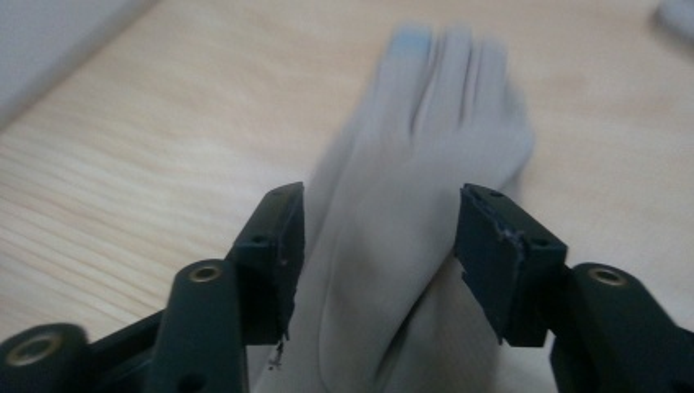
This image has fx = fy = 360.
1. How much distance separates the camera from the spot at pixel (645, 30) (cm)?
Somewhere near 18.9 cm.
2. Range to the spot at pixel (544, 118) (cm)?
It's 16.1 cm away.
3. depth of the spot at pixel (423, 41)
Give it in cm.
The depth is 16.6 cm.
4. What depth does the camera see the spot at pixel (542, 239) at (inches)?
Approximately 2.7 in.
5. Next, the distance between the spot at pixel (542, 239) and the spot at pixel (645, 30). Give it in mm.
That's roughly 197 mm.
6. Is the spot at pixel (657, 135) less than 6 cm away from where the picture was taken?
no
